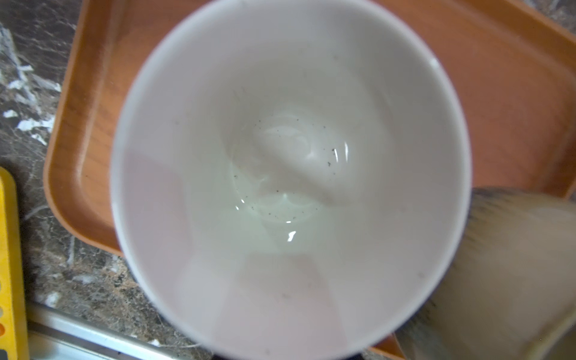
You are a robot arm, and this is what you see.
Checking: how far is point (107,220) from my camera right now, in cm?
It's about 13.5 centimetres away.
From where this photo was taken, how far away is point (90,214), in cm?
Somewhere near 13.3 centimetres.
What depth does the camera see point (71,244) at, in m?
Looks like 0.140 metres.
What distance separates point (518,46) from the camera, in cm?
Depth: 12.8 centimetres.
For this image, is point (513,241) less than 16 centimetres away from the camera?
Yes
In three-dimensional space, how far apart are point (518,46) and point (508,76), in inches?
Looks like 0.6 inches.
